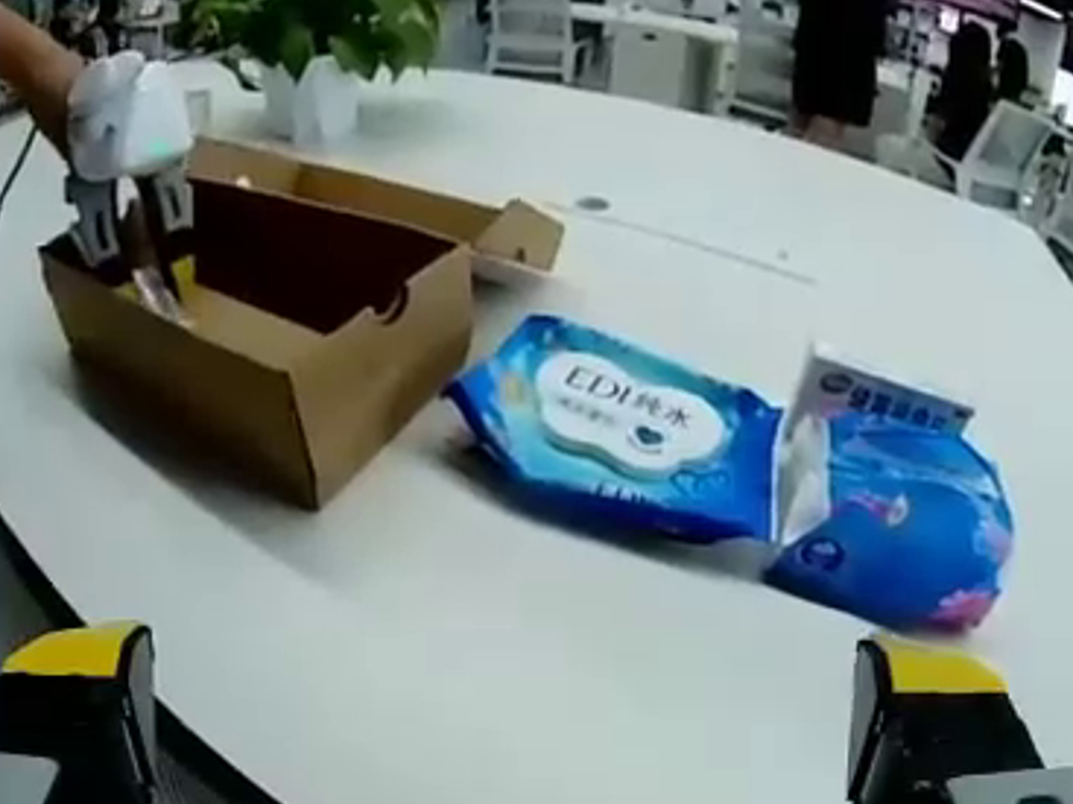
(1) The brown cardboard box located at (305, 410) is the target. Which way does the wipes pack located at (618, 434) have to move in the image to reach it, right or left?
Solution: Left
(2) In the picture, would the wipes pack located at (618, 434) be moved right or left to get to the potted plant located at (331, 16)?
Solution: Left
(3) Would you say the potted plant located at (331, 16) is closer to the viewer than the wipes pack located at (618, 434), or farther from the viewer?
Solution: Farther
